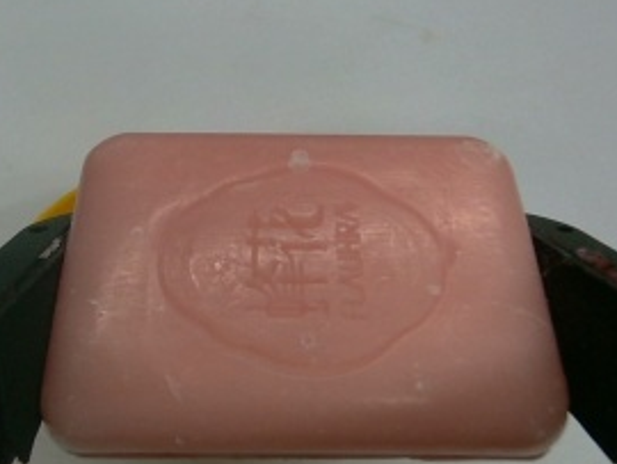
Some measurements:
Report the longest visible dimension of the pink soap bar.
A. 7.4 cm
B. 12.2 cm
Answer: A.
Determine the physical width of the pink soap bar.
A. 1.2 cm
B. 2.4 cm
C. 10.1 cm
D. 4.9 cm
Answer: D.
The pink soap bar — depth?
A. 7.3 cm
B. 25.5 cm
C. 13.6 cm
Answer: A.
